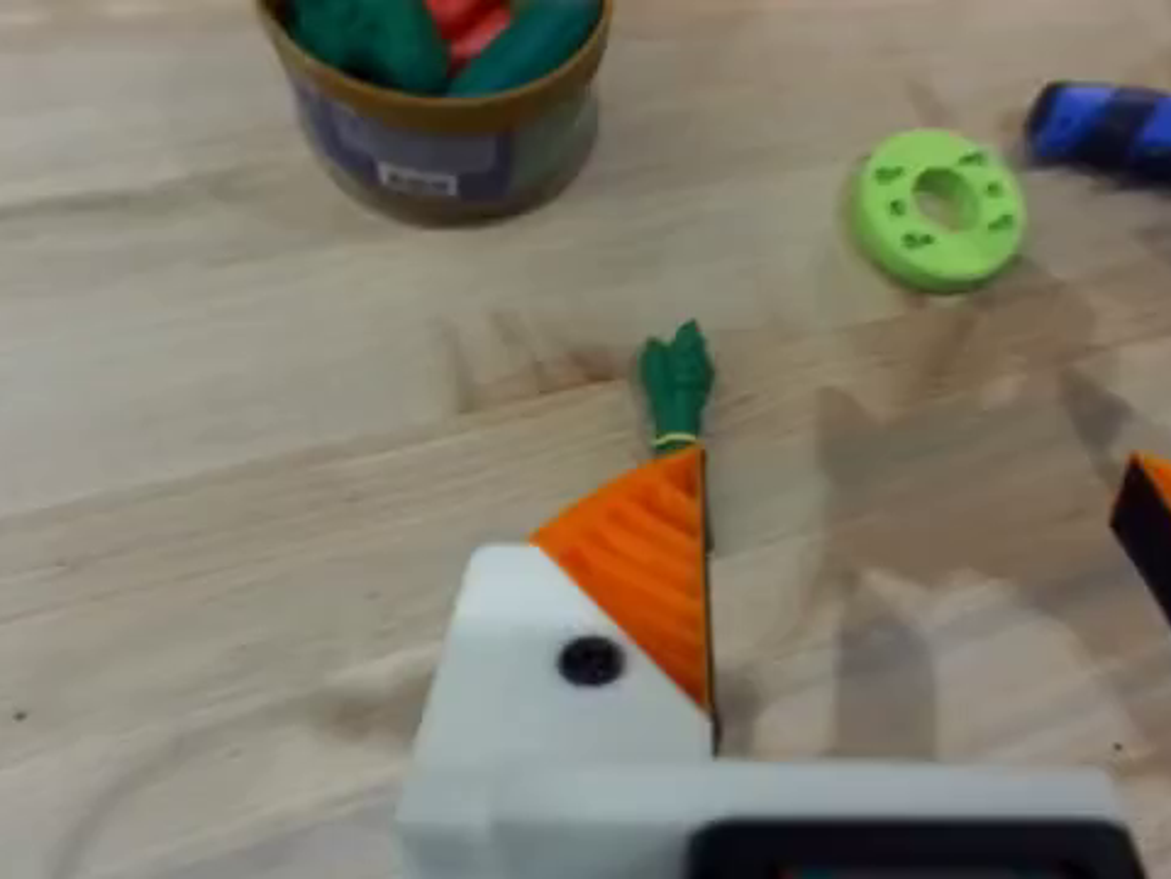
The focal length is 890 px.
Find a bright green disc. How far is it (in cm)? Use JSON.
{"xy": [928, 167], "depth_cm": 45.8}
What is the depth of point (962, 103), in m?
0.50
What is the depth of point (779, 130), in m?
0.47
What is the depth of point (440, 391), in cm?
38.8
